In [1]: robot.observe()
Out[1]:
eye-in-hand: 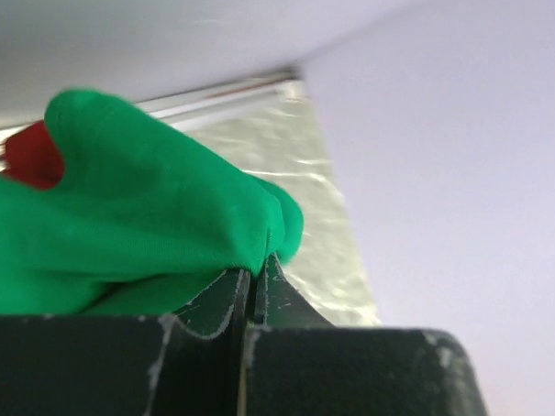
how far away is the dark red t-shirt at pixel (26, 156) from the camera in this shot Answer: 24.9 centimetres
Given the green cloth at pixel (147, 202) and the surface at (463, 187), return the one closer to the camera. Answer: The green cloth at pixel (147, 202)
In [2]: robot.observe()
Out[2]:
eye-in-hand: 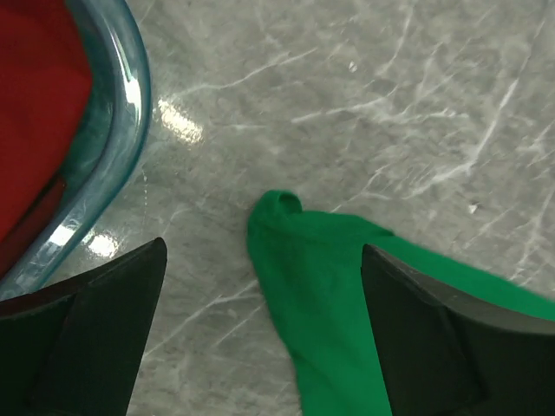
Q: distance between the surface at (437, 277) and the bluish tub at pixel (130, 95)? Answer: 29.0 centimetres
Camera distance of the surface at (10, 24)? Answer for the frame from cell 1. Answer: 17.7 centimetres
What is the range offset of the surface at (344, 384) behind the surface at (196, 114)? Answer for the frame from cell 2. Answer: 5.8 centimetres
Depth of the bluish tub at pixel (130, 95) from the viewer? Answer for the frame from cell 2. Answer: 15.2 centimetres
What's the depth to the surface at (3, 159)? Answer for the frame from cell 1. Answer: 25.0 centimetres
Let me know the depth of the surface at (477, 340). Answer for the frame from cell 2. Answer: 6.3 centimetres
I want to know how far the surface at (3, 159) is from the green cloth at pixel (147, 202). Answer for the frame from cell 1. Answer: 17.7 centimetres
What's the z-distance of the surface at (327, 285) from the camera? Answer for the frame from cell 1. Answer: 61.3 centimetres
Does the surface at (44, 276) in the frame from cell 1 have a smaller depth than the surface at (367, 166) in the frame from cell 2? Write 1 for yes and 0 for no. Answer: 1
